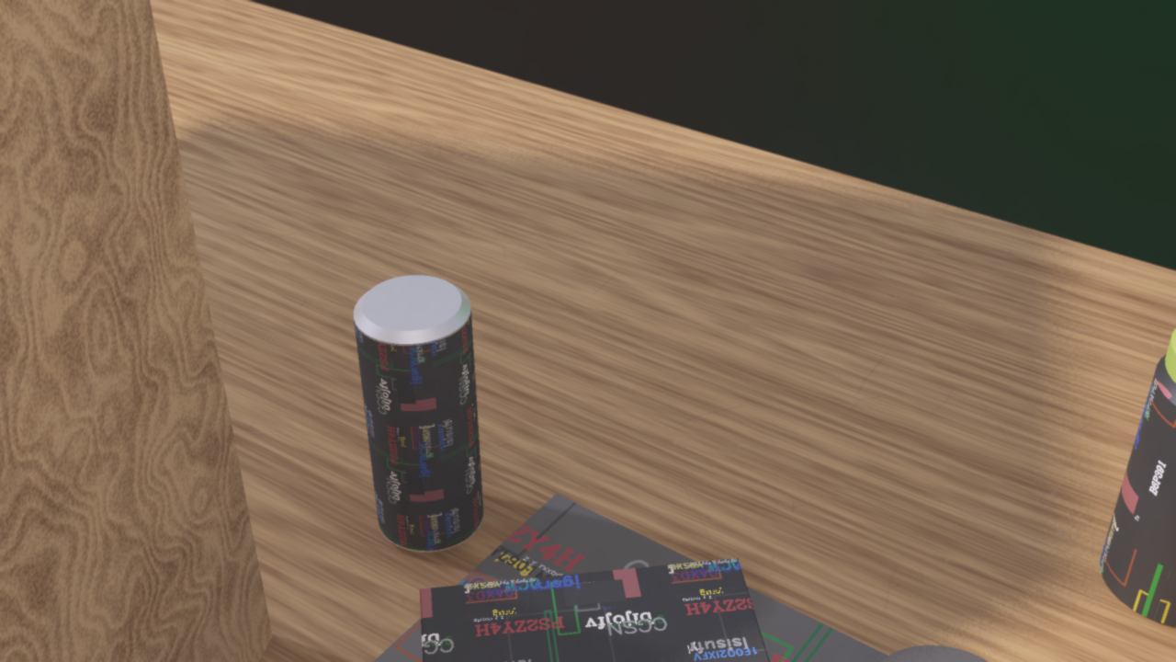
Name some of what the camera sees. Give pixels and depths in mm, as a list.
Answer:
- can (421, 411): 631 mm

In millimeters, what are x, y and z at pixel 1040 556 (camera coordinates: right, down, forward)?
(222, 111, 684)

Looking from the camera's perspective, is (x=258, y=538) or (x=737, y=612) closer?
(x=737, y=612)

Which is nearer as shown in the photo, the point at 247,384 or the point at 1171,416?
the point at 1171,416

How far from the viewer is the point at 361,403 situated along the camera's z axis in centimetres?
78.4

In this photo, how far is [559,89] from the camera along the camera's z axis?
272.8 cm

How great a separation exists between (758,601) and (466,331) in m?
0.19

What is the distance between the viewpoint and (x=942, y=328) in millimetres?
842

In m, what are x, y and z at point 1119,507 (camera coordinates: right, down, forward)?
(0.246, 0.082, 0.643)

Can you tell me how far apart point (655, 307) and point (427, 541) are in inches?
9.79

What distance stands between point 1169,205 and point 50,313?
2.25 meters

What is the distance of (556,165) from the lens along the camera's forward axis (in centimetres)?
100.9

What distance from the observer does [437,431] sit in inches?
25.19

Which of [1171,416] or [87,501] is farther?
[1171,416]

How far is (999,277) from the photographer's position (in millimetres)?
888

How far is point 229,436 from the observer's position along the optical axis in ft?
1.86

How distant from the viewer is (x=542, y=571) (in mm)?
674

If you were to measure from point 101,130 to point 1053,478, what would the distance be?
51.2cm
